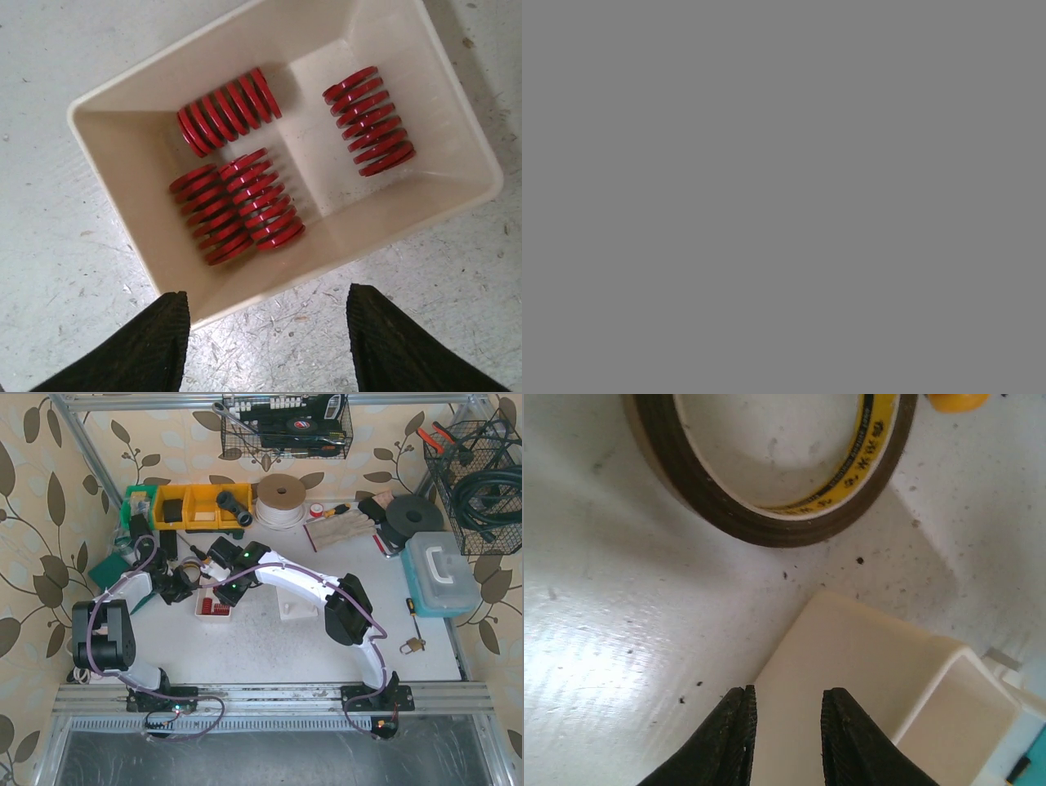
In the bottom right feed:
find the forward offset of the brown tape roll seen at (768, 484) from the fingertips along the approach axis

~5.4cm.

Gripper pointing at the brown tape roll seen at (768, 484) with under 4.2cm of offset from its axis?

No.

